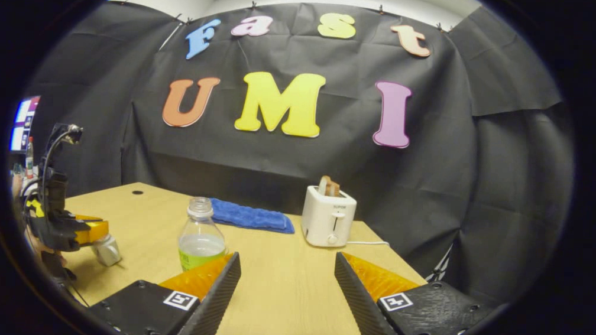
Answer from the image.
### Next: the point at (249, 67) or the bottle @ (200, 238), which is closer to the camera?
The bottle @ (200, 238)

### Work out which of the point at (139, 121) and the point at (372, 104) is closer to the camera.
The point at (372, 104)

### If you measured from the camera, how much farther would the point at (198, 91) be than the point at (403, 182)? A rough figure will do.
0.14 m

### The point at (240, 133) is how far from the camera? A rough figure will do.
0.75 m

### Where along the depth axis is the point at (435, 258), counting from the camera? A rough figure will do.
0.59 m

